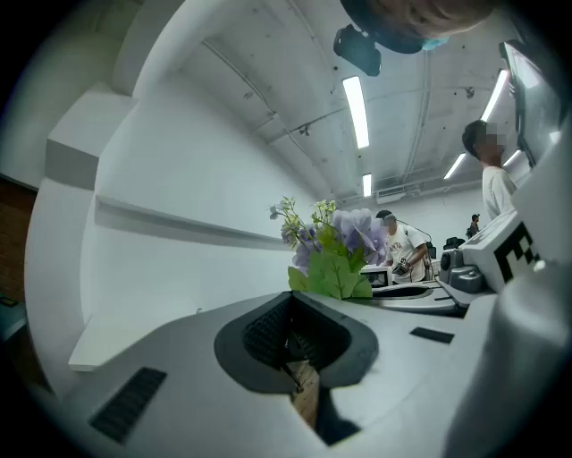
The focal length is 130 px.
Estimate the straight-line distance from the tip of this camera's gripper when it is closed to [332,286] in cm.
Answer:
5.9

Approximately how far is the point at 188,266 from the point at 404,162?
199.72 inches

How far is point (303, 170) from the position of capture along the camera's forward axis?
3259mm

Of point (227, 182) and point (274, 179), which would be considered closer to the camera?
point (227, 182)

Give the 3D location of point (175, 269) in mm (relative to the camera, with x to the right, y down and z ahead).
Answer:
(-932, 344, 909)

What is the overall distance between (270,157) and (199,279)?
7.526 feet

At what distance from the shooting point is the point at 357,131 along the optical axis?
206.0cm

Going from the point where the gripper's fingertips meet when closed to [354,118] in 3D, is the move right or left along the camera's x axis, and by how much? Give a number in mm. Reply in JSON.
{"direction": "right", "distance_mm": 1140}

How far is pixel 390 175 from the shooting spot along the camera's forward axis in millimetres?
3507

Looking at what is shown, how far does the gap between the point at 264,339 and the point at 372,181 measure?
16.080ft

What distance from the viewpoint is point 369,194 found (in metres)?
4.28

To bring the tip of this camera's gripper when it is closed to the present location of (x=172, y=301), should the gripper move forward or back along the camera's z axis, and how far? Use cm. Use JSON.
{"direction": "forward", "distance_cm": 69.6}

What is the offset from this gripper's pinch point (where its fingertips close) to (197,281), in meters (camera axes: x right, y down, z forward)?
(-0.832, 0.429, 0.940)

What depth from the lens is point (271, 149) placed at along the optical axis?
2.45 m

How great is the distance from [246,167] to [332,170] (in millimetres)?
2462

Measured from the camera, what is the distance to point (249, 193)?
182.6cm

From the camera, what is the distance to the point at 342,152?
276.3 centimetres

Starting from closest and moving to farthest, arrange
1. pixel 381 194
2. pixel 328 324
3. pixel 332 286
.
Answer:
pixel 328 324
pixel 332 286
pixel 381 194

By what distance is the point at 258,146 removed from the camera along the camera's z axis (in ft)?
7.00

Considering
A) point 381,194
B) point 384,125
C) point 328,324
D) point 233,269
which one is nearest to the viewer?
point 328,324

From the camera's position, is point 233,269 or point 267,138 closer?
point 233,269

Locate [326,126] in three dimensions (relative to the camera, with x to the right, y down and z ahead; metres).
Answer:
(0.741, -1.936, 2.150)

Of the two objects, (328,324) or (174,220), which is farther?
(174,220)

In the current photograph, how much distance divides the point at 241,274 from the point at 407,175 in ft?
17.04

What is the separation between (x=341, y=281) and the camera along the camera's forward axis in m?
0.14

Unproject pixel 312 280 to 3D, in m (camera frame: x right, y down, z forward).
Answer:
(0.031, 0.065, 0.161)

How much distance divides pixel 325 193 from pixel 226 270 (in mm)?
3884
